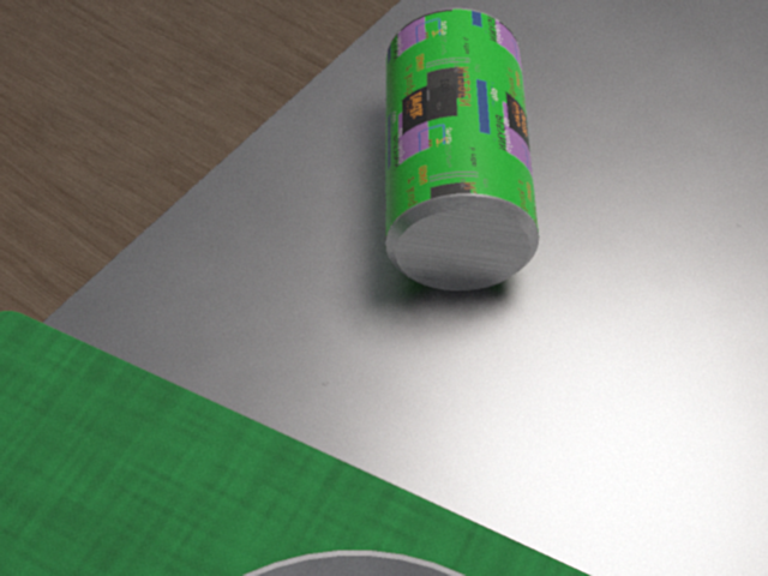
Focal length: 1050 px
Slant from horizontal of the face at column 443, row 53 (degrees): 11
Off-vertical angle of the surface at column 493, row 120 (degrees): 64
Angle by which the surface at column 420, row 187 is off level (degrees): 33
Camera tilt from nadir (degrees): 35
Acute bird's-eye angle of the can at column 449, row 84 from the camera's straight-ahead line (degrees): 2
